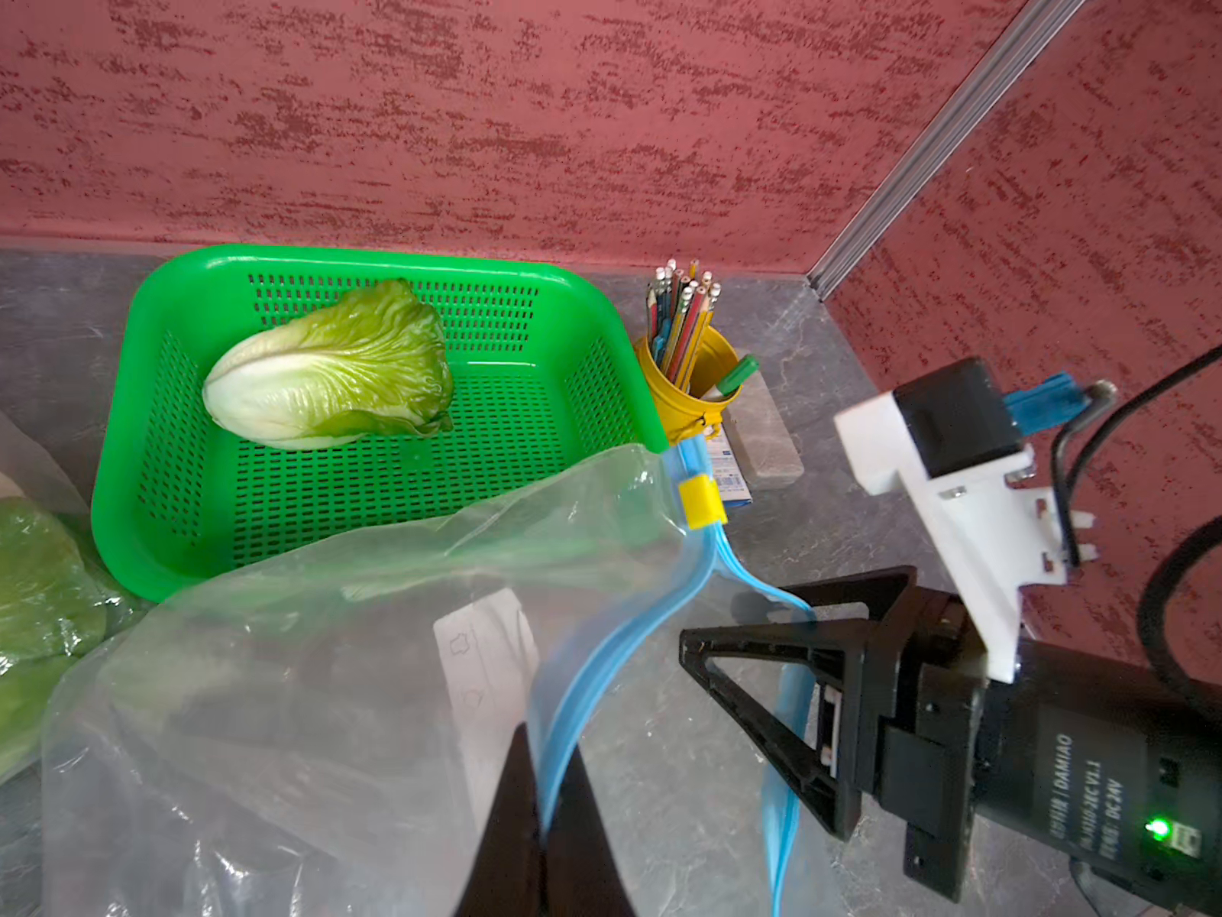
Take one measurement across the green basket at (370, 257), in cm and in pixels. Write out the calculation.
True size ≈ 38.7 cm
Edge pixels: (103, 448), (606, 297)
Apparent size = √((606 − 103)² + (448 − 297)²) = 525 px
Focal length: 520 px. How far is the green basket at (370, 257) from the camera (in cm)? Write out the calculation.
Depth = focal length × true size / apparent size = 520 × 38.7 / 525 = 38.3 cm
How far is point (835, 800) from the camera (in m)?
0.175
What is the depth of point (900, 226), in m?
0.725
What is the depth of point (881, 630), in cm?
17.5
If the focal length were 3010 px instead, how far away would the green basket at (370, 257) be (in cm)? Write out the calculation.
Depth = focal length × true size / apparent size = 3010 × 38.7 / 525 = 221.9 cm
